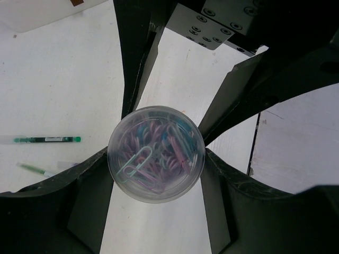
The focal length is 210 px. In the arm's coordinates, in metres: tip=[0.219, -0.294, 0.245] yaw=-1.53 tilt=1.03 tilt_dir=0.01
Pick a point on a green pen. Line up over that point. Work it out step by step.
Green pen: pixel (46, 140)
Going straight down, the gripper lands at: (157, 152)
Offset right in the picture: about -0.195 m
Offset up in the picture: about 0.029 m
Picture right, in the arm's axes = (cos(yaw), sin(yaw)) = (cos(-1.53), sin(-1.53)) = (0.041, -0.999)
Picture up, in the arm's axes = (-sin(yaw), cos(yaw)) = (0.999, 0.041)
Move = offset right * picture right + offset up * picture up = -0.195 * (0.041, -0.999) + 0.029 * (0.999, 0.041) = (0.021, 0.196) m
Goal = tip + move = (0.219, -0.294) + (0.021, 0.196) = (0.240, -0.098) m
Length of the move = sqrt(0.021^2 + 0.196^2) = 0.197 m
Lined up before moving (within 0.02 m)? 0.197 >= 0.02, so no
